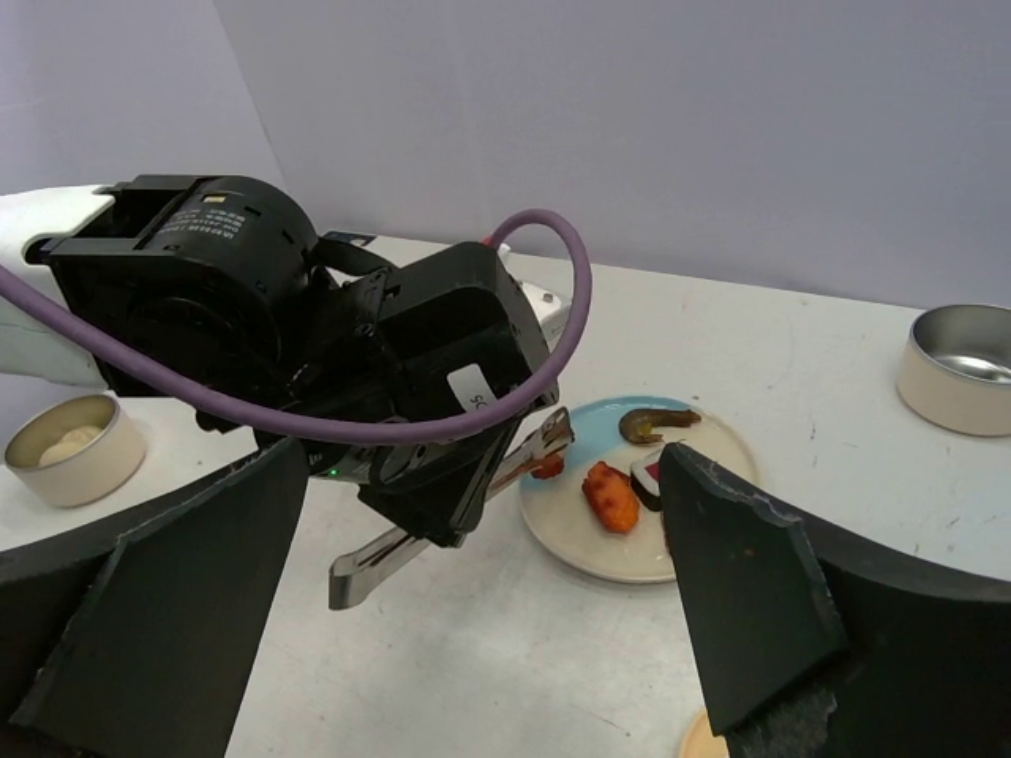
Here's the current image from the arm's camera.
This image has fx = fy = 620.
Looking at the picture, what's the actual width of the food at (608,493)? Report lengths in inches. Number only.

1.5

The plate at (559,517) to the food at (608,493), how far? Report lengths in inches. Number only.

1.9

